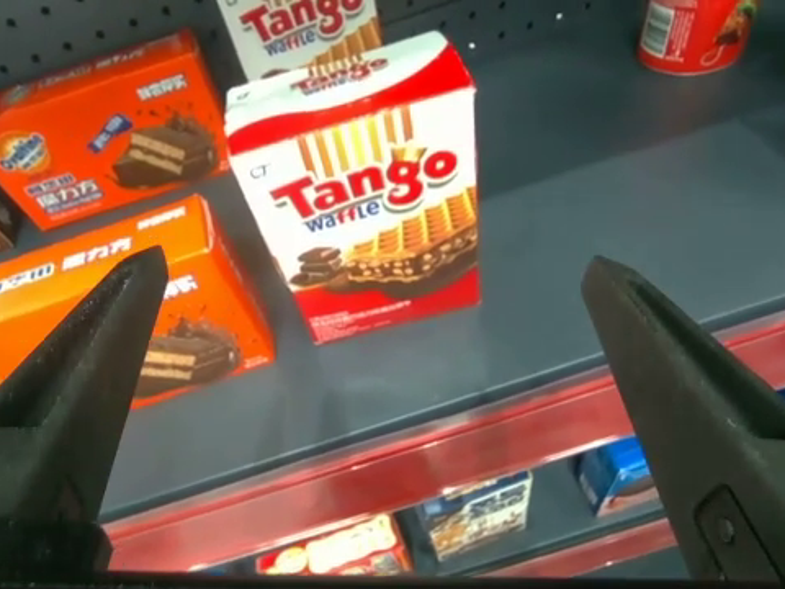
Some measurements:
Operator: relative to the white-and-red wafer box at (349, 130), is the can at (697, 30) left or right in the picture?
Robot: right
Operator: Quick one: the white-and-red wafer box at (349, 130) narrower than 20cm?
Robot: yep
Operator: To place the white-and-red wafer box at (349, 130) at the orange box at (94, 138), which direction across the image would it travel, left or right?
Robot: left
Operator: In the image, going from the can at (697, 30) to the white-and-red wafer box at (349, 130), is the direction up or down?
Robot: down
Operator: With the orange box at (94, 138) as the reference, is the can at (697, 30) down or up on screen?
Robot: up
